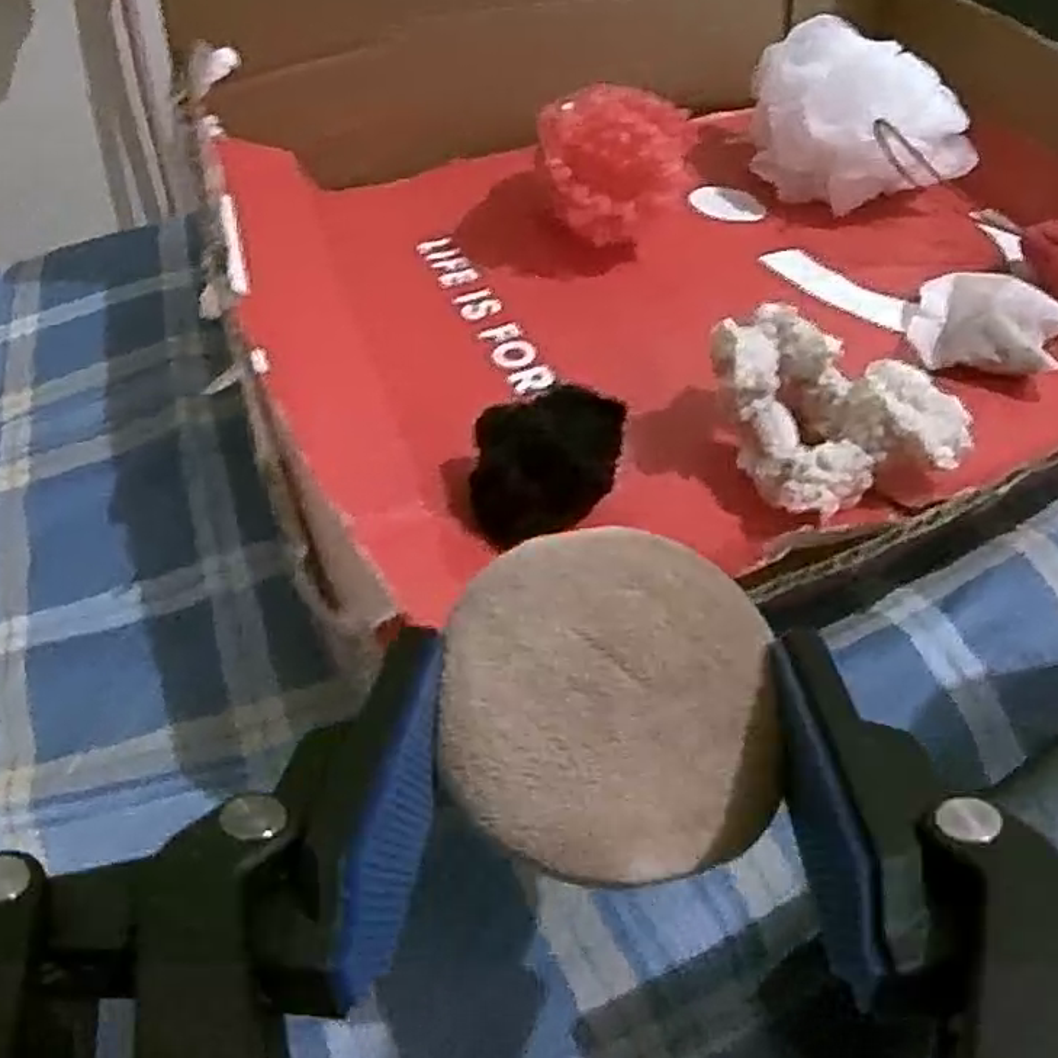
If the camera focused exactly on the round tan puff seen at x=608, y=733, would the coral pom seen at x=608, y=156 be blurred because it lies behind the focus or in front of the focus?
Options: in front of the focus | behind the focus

behind the focus

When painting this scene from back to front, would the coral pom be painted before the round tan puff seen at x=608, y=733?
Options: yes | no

yes

